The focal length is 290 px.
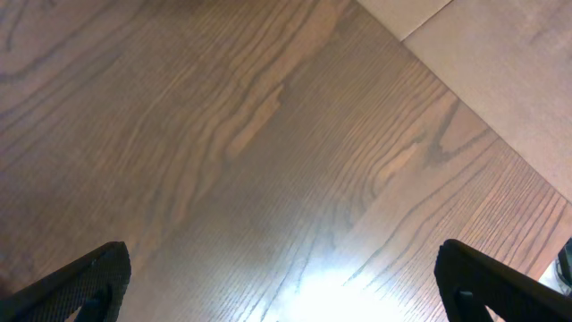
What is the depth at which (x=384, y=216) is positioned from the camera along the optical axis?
15.66 inches

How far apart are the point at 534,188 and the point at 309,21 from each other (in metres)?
0.405

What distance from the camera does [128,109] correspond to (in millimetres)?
363

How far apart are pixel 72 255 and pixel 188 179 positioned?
0.169 meters

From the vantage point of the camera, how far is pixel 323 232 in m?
0.389

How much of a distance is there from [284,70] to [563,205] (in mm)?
455

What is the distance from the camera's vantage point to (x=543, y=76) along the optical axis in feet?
0.979

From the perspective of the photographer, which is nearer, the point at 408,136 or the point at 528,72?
the point at 528,72

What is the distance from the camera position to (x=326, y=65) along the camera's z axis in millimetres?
390

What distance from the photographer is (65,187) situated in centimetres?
35.5

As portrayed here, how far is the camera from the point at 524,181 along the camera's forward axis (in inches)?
16.52

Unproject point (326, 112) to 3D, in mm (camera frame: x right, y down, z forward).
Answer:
(58, -64, 390)

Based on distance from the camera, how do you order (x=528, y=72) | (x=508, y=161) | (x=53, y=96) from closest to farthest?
(x=528, y=72)
(x=53, y=96)
(x=508, y=161)

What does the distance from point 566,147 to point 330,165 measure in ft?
0.944

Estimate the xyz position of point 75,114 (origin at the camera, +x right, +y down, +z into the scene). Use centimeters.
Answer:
(-25.8, -5.7, 35.6)

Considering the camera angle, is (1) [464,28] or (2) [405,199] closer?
(1) [464,28]

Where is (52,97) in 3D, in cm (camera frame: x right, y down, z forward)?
(-28.5, -7.7, 35.3)

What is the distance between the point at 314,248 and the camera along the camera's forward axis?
1.271ft

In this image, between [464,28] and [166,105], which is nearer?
[464,28]

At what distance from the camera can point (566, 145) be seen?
35.1 centimetres

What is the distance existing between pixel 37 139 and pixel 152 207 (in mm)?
161

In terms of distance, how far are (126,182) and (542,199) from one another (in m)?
0.583

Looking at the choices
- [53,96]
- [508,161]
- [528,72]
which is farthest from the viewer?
[508,161]
